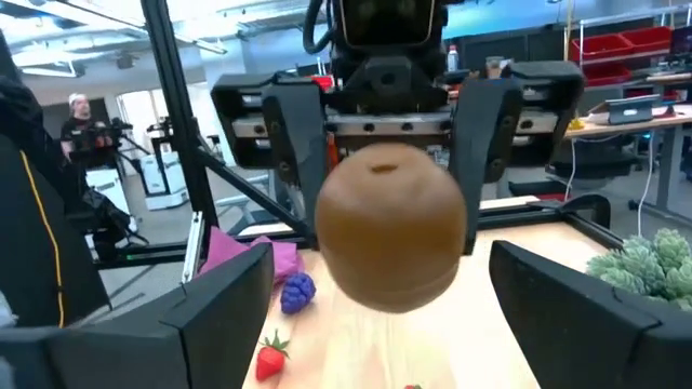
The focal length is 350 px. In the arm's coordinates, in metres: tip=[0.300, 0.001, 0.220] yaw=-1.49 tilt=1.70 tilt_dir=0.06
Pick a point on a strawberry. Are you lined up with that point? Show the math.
Strawberry: pixel (273, 356)
Where the gripper would land, going straight down: (380, 256)
Gap right in the image ≈ -0.122 m
Gap up in the image ≈ 0.237 m, ignoring height (the point only appears below the landing spot because of the viewpoint)
Image right, in the arm's axes = (cos(yaw), sin(yaw)) = (cos(-1.49), sin(-1.49)) = (0.081, -0.997)
Image up, in the arm's axes = (-sin(yaw), cos(yaw)) = (0.997, 0.081)
Move = gap right × image right + gap up × image up = -0.122 × (0.081, -0.997) + 0.237 × (0.997, 0.081) = (0.226, 0.141) m
New position = tip + move = (0.300, 0.001) + (0.226, 0.141) = (0.526, 0.142) m
Length of the move = √(0.226² + 0.141²) = 0.266 m
Lined up (within 0.02 m)? 0.266 ≥ 0.02, so no
